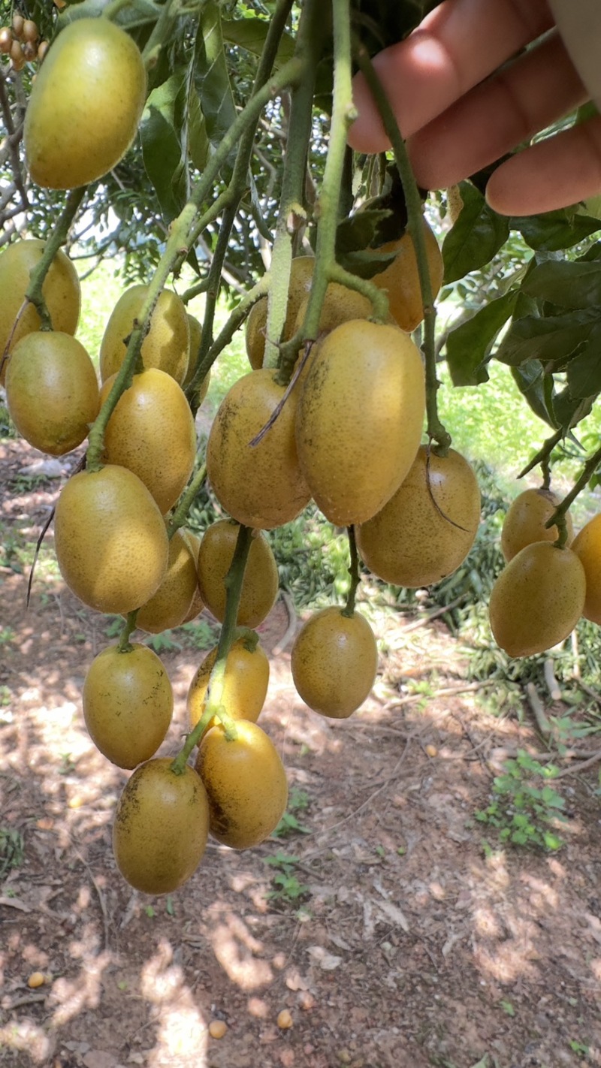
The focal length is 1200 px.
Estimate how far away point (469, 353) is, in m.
0.337
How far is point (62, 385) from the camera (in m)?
0.237
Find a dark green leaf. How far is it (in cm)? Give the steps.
Location: (473, 235)
Endpoints: (455, 281), (484, 199)
Size in the image = √((484 - 455)² + (281 - 199)²) = 87 px
Physical size ≈ 2.3 cm
Distance from the camera = focal length · physical size / size in the image = 1200 · 2.3 / 87 = 31.7 cm
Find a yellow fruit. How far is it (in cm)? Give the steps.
Location: (360, 420)
Endpoints: (342, 524), (375, 324)
Size in the image = √((375 - 342)² + (524 - 324)²) = 203 px
Physical size ≈ 3.6 cm
Distance from the camera = focal length · physical size / size in the image = 1200 · 3.6 / 203 = 21.3 cm
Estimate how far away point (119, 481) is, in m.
0.235
